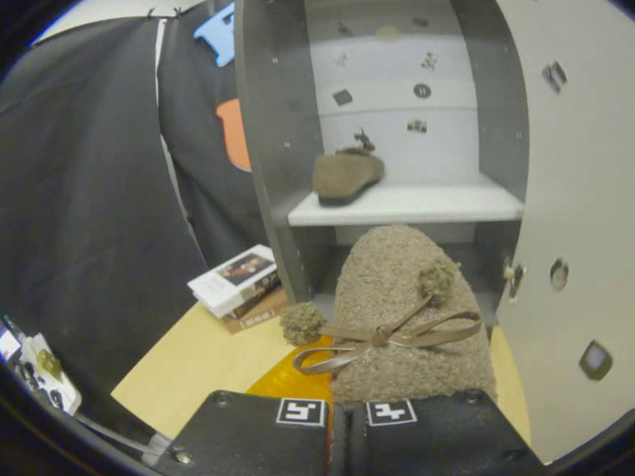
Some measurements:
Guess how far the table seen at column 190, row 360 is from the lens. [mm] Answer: 546
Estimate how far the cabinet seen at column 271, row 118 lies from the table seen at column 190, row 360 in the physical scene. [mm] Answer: 643
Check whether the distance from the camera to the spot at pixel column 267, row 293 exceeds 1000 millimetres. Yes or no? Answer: No.
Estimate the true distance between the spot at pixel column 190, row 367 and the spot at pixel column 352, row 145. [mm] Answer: 724
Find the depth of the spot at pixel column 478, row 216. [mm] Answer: 330
